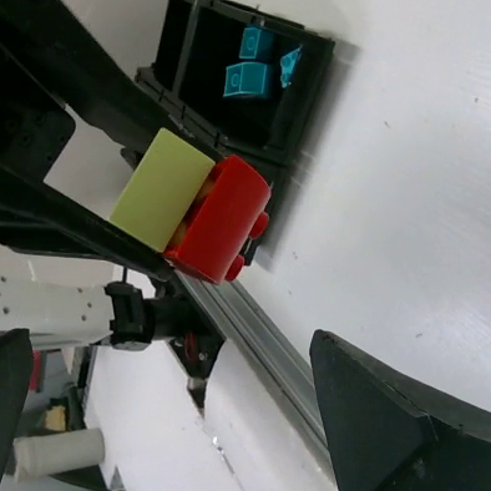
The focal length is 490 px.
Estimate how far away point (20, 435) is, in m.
2.770
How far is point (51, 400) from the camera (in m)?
2.881
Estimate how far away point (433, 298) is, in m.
0.379
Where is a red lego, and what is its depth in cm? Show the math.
Position in the image: (226, 217)
Edges: (194, 275), (255, 171)
Span in pixels = √((255 − 194)² + (275 − 171)²) = 121 px
Real span ≈ 3.4 cm
Depth = focal length × real span ÷ span in pixels = 490 × 3.4 ÷ 121 = 13.8 cm
